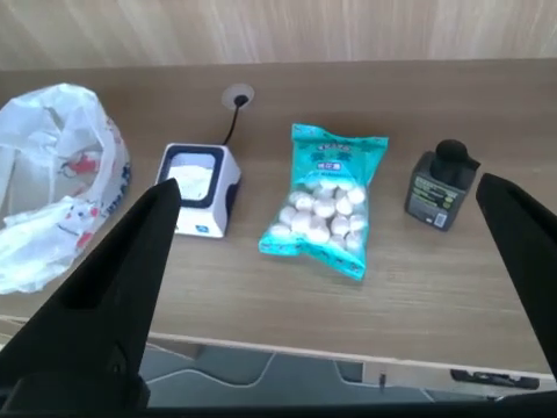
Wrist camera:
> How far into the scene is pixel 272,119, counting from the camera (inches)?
24.5 in.
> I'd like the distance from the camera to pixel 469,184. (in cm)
39.1 cm.
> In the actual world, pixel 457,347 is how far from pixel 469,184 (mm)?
184 mm.
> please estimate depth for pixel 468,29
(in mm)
573 mm.
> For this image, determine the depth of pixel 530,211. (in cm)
9.4 cm.
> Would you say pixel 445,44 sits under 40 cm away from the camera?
No.
